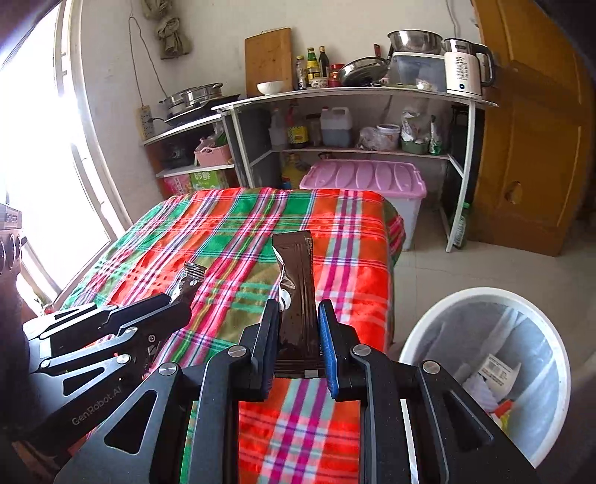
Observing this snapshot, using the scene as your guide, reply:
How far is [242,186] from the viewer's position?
1096 mm

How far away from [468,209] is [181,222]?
1.101m

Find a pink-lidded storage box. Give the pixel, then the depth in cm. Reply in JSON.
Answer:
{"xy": [361, 175], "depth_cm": 94.1}

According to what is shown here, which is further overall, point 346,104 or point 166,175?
point 166,175

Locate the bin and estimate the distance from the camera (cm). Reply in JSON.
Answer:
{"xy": [417, 343], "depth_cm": 18.2}

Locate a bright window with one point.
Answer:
(34, 149)

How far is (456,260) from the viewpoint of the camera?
88.7 centimetres

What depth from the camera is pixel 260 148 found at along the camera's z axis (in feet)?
3.711

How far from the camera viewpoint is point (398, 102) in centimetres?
95.1

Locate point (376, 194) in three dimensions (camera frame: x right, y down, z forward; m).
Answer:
(0.156, -0.109, 0.418)

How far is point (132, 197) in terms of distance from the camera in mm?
1135

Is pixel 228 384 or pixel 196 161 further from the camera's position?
pixel 196 161

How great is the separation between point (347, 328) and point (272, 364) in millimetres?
36

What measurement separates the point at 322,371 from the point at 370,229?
267mm

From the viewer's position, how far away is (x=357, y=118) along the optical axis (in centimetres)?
107.0

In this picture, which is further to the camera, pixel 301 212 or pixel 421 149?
pixel 421 149

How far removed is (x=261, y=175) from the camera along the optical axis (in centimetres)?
120.1

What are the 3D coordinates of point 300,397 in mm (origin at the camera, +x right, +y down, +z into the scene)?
(4, 125, 168)

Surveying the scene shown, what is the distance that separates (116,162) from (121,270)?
1.113 meters

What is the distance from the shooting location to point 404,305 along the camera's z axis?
780 mm
